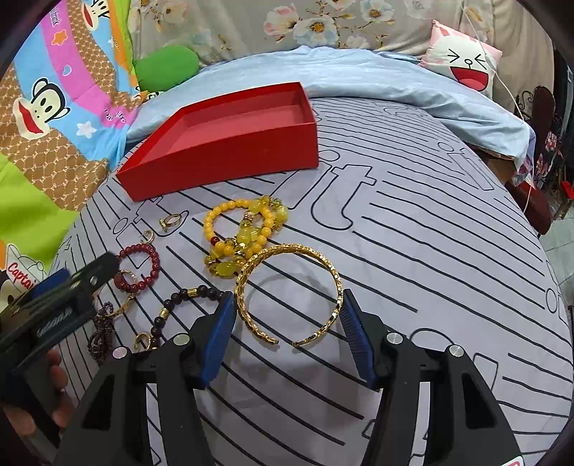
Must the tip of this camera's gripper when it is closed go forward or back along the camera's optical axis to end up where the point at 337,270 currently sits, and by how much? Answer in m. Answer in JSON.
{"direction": "forward", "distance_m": 0.020}

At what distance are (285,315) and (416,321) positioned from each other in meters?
0.085

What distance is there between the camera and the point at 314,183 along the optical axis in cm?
20.7

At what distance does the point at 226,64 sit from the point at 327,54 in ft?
1.563

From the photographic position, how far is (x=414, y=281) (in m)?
0.133

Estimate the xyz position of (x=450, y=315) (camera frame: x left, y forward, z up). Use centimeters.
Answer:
(-10.8, 11.3, -4.9)

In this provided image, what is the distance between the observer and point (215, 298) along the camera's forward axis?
14.7 centimetres

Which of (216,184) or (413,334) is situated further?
(216,184)

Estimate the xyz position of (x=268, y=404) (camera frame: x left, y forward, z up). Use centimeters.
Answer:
(1.1, 10.1, -9.2)

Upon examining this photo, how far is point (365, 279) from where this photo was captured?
0.141 m

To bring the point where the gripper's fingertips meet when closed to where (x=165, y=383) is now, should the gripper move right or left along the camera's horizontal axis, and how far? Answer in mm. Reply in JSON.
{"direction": "left", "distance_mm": 39}

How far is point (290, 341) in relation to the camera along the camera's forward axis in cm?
12.4

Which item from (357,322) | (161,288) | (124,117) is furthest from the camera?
(124,117)

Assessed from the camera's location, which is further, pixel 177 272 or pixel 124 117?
pixel 124 117

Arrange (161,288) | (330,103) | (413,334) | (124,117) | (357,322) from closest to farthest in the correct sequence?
(357,322)
(413,334)
(161,288)
(330,103)
(124,117)

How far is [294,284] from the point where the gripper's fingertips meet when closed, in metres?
0.020

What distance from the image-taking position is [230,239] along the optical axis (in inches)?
6.53

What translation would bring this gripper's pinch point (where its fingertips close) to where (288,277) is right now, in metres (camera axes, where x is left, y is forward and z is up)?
(0.001, 0.022, 0.012)

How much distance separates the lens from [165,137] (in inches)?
12.11

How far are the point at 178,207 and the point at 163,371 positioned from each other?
0.640 ft

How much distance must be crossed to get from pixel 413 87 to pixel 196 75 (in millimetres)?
982

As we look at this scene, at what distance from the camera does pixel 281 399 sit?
0.334 feet

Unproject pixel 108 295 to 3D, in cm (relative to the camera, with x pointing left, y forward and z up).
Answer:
(17.5, 15.8, -5.3)

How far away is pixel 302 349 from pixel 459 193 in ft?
0.688

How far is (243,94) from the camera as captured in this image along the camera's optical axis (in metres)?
0.341

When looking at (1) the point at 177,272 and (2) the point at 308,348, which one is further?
(1) the point at 177,272

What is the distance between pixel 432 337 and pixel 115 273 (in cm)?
22.7
